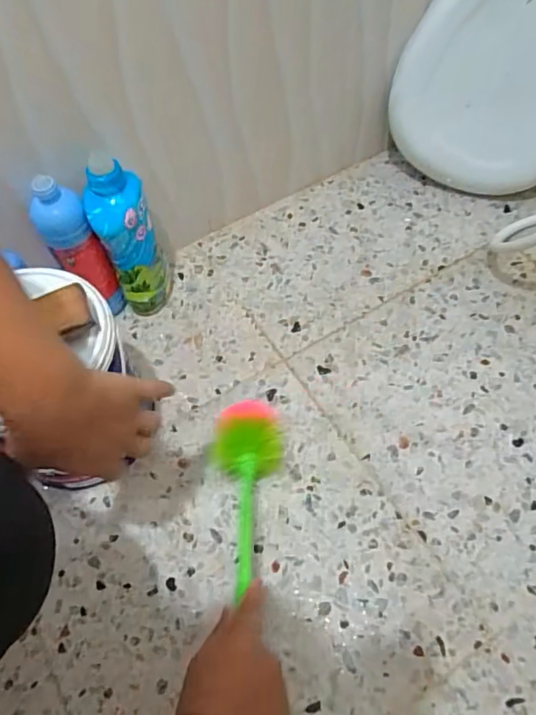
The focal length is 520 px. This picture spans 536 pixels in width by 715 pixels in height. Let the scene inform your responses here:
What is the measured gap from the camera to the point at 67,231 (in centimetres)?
62.5

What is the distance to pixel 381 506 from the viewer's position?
1.938 feet

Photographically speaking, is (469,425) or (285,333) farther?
(285,333)

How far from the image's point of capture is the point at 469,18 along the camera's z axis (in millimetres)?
676

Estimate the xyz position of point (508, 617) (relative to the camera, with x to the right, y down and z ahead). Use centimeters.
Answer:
(25.1, 27.1, 52.3)

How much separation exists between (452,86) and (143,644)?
817mm

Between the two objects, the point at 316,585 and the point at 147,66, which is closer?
the point at 316,585

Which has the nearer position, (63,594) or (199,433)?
(63,594)

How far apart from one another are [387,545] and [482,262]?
0.44 meters

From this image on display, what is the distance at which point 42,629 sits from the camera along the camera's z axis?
21.39 inches

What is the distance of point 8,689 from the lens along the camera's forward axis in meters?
0.52

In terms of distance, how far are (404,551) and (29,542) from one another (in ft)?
1.31

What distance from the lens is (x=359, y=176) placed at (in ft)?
2.85

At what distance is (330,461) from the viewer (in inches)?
24.66

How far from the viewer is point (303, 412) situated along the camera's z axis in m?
0.66

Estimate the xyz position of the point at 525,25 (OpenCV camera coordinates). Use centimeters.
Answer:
(32.6, -41.8, 66.4)

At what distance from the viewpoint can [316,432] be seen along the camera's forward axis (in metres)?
0.65

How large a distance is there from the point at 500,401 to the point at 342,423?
7.98 inches

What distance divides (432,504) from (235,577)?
0.785 feet

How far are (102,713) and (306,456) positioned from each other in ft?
1.11

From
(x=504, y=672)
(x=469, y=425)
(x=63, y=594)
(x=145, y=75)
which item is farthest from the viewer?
(x=145, y=75)

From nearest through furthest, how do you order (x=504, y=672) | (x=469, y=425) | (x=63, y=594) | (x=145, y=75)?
(x=504, y=672) → (x=63, y=594) → (x=469, y=425) → (x=145, y=75)

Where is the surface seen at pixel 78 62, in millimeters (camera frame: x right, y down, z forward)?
(-228, -355, 646)
